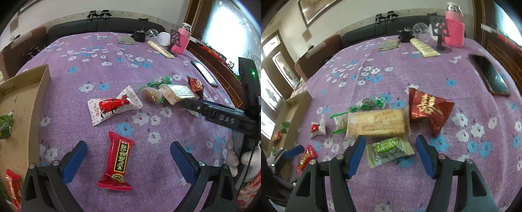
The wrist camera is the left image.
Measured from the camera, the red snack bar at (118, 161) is 3.7 inches away.
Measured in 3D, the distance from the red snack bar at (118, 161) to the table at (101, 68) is 7.7 inches.
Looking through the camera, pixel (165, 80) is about 8.0 inches away.
